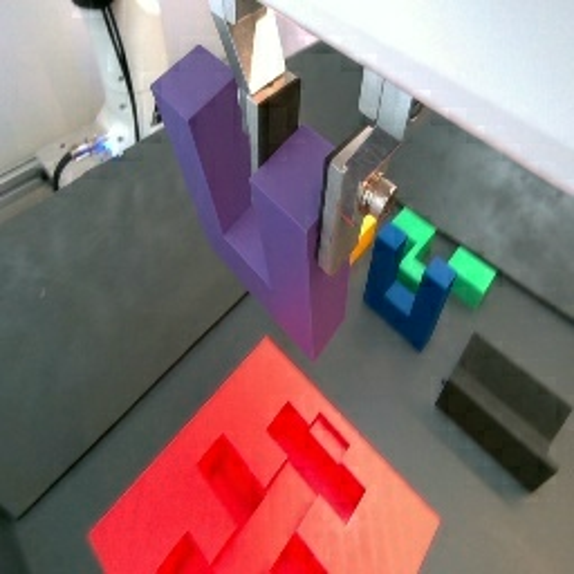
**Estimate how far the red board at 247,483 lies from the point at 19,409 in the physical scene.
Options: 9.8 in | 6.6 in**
9.8 in

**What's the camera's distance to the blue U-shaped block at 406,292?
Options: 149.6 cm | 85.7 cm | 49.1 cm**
49.1 cm

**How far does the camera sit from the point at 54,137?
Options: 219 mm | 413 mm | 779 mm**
779 mm

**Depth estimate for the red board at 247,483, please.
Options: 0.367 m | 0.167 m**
0.367 m

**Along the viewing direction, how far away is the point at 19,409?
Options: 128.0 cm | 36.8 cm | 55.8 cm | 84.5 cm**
36.8 cm

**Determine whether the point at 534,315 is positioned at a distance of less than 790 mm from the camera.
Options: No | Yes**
Yes

